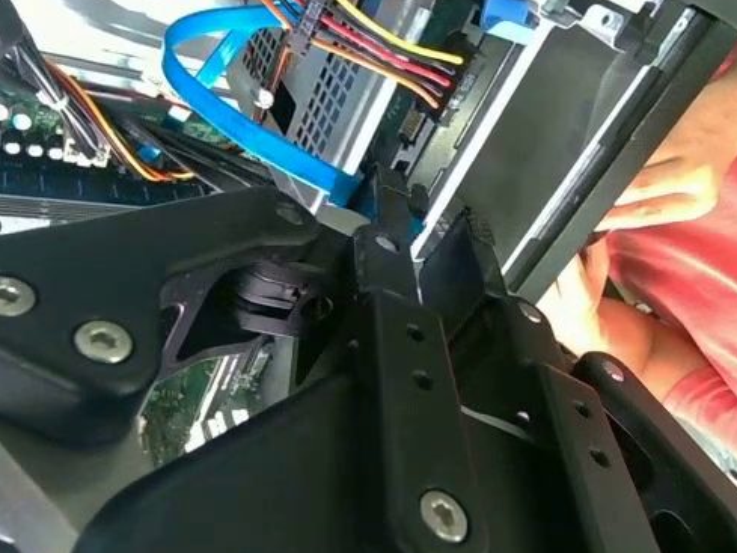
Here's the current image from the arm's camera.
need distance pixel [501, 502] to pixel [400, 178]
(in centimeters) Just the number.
9.3
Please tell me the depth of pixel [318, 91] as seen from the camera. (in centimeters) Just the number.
22.4
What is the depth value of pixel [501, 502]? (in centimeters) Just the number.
7.7
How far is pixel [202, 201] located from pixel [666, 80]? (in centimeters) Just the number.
17.0
